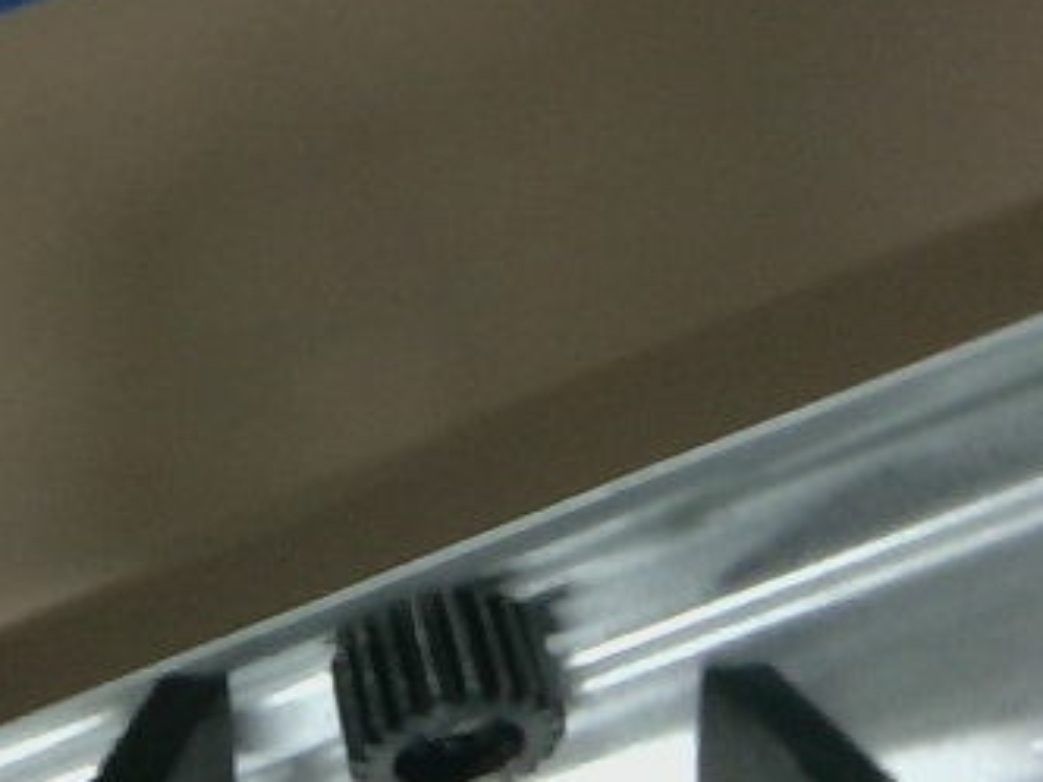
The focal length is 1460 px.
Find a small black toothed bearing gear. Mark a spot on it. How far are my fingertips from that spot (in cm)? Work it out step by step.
Where the fingertips would meet: at (462, 736), depth ~ 16.0 cm
Small black toothed bearing gear: at (450, 698), depth ~ 13.7 cm
Ahead = object depth - fingertip depth = 13.7 - 16.0 = -2.3 cm
Right of the fingertips ~ -0.3 cm
Down from the fingertips ~ -1.2 cm
Total distance = sqrt(ahead**2 + right**2 + down**2) = sqrt((-2.3)**2 + (-0.3)**2 + (-1.2)**2) = 2.6 cm
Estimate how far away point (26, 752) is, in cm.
15.8
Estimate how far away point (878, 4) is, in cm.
15.4
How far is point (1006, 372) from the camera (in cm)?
14.7
